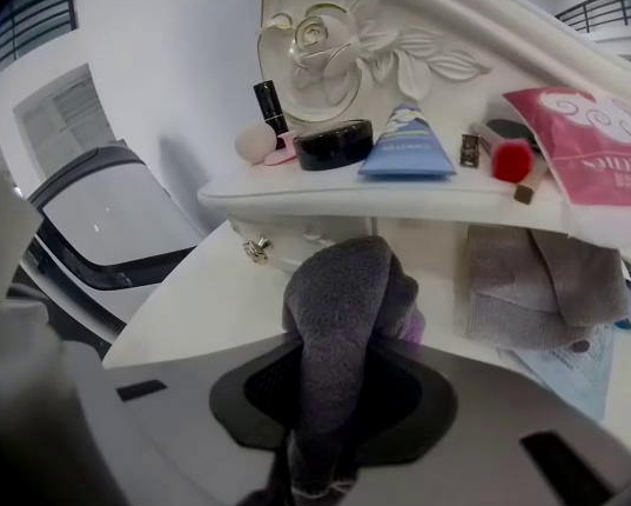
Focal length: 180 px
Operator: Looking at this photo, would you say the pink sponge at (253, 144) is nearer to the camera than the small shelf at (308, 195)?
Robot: no
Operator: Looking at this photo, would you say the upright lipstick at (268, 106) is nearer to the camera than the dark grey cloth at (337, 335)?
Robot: no
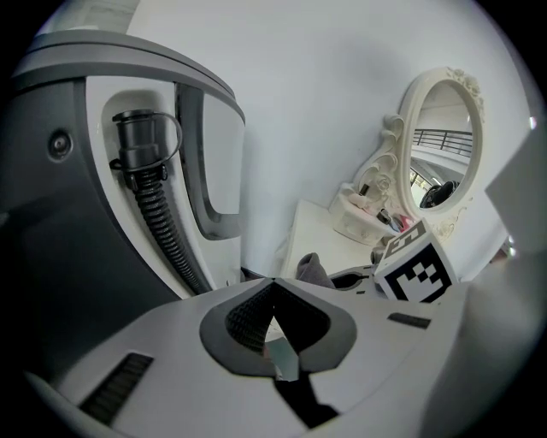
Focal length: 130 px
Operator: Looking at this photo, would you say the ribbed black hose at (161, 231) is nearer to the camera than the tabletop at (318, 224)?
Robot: yes
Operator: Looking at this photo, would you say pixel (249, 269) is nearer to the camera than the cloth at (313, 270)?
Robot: no
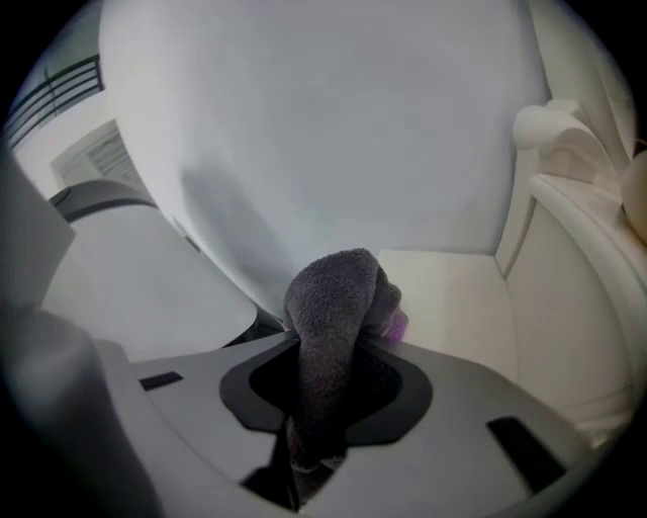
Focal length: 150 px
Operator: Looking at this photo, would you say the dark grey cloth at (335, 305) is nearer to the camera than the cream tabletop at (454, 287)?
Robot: yes
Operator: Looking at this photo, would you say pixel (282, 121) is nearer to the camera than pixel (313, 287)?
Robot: no
